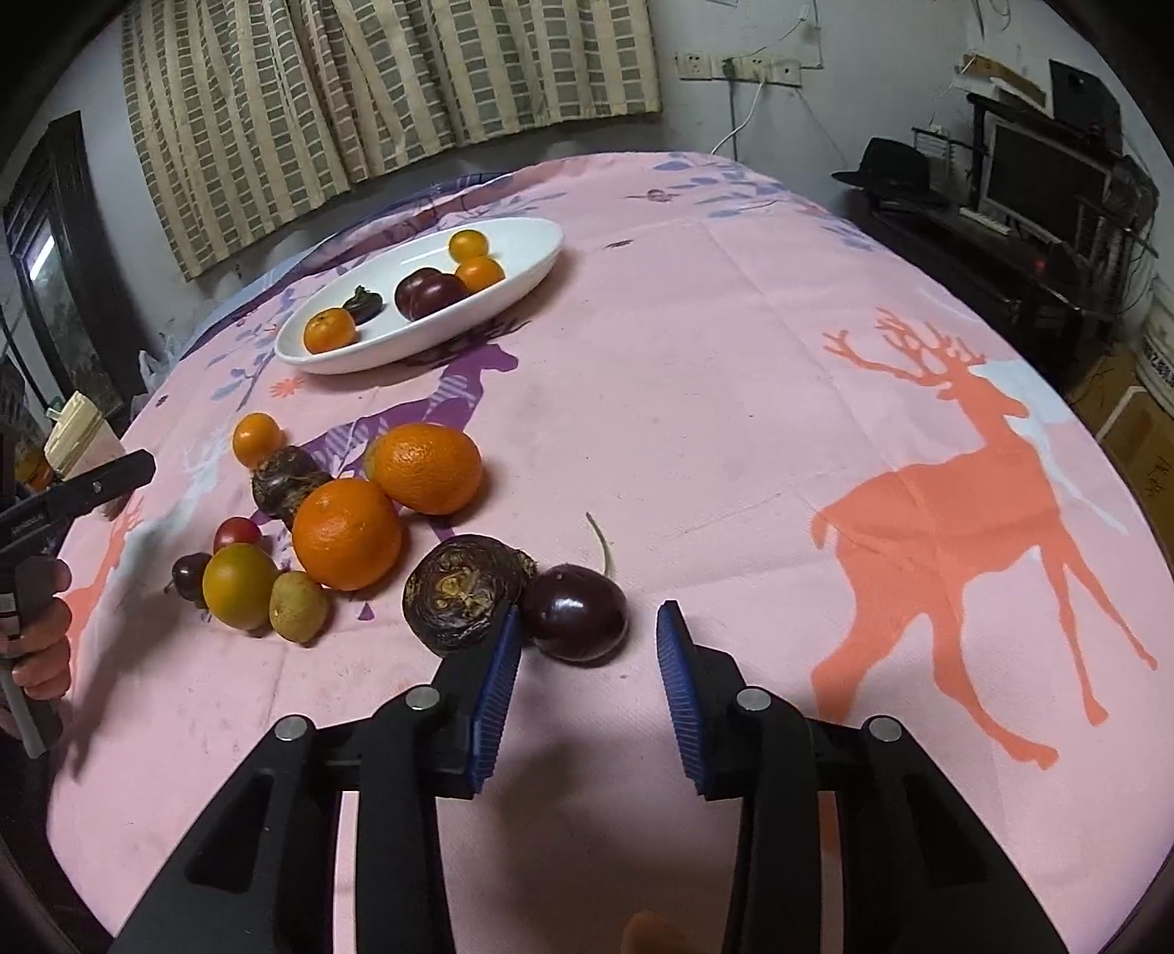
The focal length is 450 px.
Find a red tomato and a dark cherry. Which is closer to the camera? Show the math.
Red tomato: pixel (236, 533), depth ≈ 17.0 cm
Dark cherry: pixel (575, 612), depth ≈ 11.6 cm
Comparison: 11.6 < 17.0
Closer to the camera: dark cherry
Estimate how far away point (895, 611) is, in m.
0.116
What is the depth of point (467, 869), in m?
0.090
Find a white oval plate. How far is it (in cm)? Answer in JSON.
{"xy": [528, 243], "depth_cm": 35.3}
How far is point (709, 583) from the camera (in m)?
0.138
